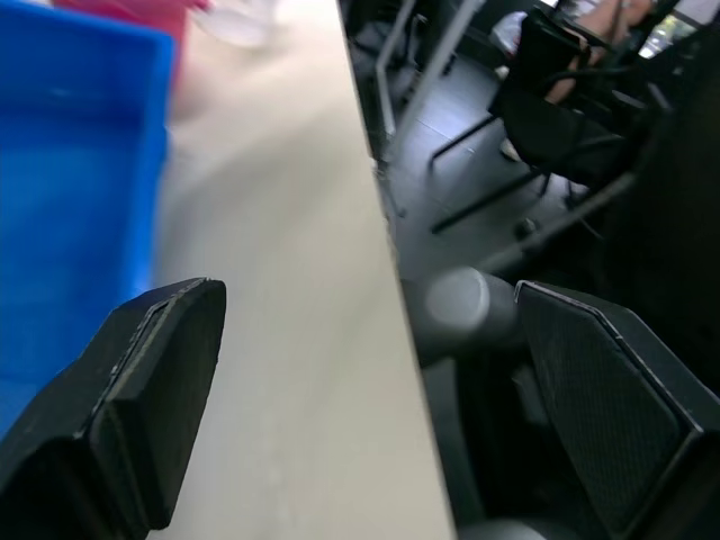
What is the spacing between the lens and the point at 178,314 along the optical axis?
0.074 metres

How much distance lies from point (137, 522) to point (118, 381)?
0.023m

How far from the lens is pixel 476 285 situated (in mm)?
450

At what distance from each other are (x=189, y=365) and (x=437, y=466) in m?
0.203

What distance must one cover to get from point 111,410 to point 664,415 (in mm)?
74

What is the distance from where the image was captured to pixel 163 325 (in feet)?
0.230

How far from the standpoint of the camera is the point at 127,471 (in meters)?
0.062

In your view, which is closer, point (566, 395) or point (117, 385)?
point (117, 385)

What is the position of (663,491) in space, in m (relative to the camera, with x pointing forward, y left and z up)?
(0.060, -0.042, -0.031)

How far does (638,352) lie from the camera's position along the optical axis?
0.066 meters

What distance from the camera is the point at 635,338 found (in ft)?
0.228

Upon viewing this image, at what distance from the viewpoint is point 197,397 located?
83 millimetres

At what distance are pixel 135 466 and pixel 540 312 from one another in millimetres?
79

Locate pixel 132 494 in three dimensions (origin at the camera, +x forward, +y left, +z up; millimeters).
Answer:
(63, 33, -33)

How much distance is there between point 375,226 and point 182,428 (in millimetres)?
297

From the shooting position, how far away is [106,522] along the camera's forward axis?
0.060 metres

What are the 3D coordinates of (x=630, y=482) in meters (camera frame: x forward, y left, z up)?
(0.065, -0.041, -0.032)

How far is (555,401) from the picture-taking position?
0.281ft

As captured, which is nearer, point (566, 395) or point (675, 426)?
point (675, 426)
